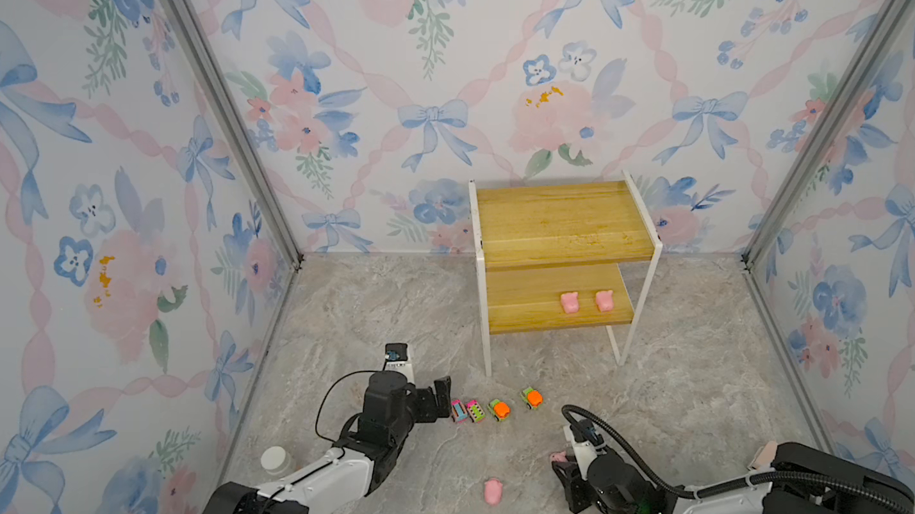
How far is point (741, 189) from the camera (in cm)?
110.6
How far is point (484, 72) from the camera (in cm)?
90.8
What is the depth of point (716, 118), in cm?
96.9
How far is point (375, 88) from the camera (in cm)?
93.2
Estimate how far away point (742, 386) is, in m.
0.995
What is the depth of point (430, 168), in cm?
106.3
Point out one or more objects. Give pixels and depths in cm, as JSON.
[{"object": "pink green toy car", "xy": [477, 413], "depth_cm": 92.4}, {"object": "wooden two-tier shelf white frame", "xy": [550, 253], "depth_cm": 77.3}, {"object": "green orange toy truck", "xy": [533, 398], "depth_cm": 94.6}, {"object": "green orange mixer toy truck", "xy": [498, 408], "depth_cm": 93.1}]
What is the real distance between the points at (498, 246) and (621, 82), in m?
0.433
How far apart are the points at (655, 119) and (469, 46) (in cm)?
40.1
